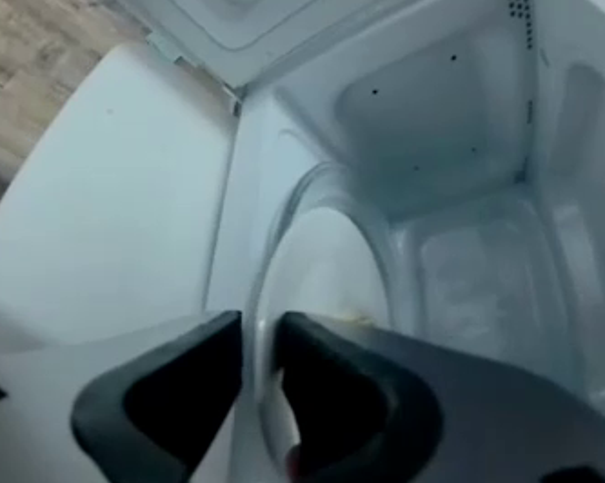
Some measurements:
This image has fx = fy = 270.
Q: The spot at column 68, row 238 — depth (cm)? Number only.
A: 9.3
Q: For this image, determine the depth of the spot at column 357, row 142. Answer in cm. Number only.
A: 22.7
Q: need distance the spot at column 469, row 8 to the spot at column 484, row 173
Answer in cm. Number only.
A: 20.9
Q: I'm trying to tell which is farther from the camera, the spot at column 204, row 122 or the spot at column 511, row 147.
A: spot at column 511, row 147
